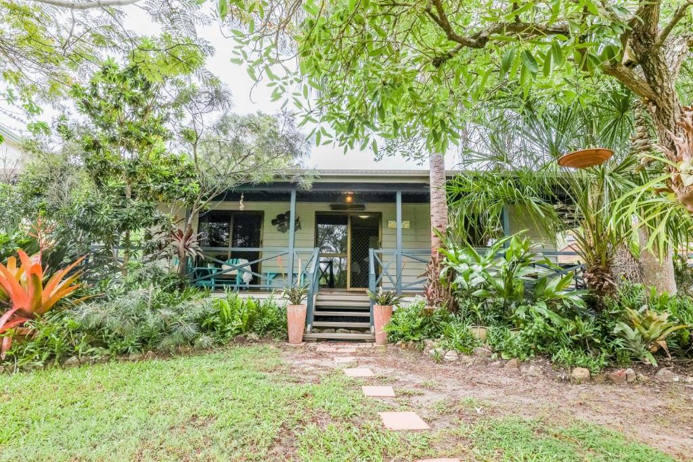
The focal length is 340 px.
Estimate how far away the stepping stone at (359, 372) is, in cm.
348.4
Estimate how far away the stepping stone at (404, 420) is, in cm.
227.7
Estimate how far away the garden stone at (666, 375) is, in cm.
327.1
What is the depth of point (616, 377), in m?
3.24
